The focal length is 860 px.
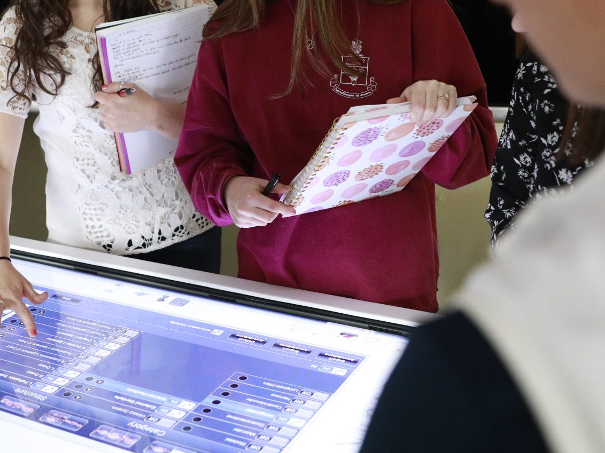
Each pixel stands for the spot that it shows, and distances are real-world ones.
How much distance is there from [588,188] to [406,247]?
115 centimetres

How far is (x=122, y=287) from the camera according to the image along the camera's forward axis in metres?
1.34

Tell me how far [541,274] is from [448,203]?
7.96ft

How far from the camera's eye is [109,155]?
162 centimetres

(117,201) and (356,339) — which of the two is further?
(117,201)

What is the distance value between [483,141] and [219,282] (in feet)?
1.71

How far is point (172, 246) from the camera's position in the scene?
5.60 ft

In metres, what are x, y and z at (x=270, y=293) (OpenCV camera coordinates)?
(-0.05, 0.10, 1.28)

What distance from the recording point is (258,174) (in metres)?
1.55

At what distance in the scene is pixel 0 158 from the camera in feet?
4.86

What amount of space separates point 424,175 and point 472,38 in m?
1.01

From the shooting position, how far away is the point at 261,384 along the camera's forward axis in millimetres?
1050

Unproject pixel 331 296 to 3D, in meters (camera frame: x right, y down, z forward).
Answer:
(0.04, 0.10, 1.27)

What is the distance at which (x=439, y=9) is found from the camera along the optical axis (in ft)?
4.72

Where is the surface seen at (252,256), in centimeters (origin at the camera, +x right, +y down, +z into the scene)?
(-9, 5, 156)

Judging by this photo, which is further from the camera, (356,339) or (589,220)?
(356,339)

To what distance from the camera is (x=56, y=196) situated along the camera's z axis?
1697mm

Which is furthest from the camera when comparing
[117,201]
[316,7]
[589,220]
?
[117,201]

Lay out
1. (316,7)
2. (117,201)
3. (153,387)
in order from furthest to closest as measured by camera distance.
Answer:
1. (117,201)
2. (316,7)
3. (153,387)

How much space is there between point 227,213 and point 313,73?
0.90ft

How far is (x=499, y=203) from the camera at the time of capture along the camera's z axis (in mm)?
1425

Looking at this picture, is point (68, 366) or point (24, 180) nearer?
point (68, 366)

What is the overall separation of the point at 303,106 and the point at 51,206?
0.60 m
